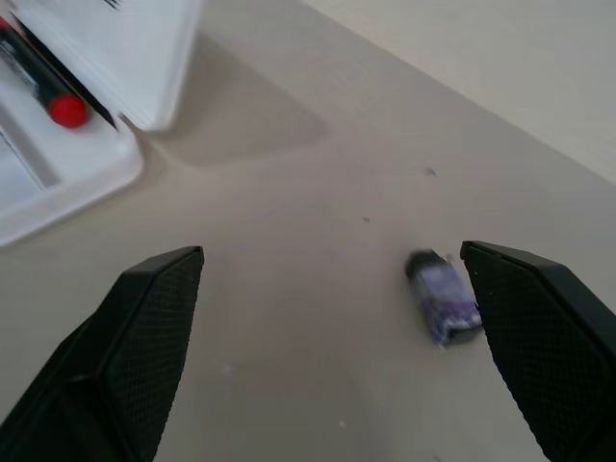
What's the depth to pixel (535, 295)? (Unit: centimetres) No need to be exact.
approx. 7 cm
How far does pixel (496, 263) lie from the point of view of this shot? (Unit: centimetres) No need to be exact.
approx. 9 cm
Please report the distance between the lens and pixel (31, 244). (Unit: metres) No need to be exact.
approx. 0.17 m
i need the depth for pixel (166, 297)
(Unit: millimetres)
approx. 76 mm
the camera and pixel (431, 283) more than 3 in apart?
yes
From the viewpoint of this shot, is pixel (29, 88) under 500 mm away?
yes
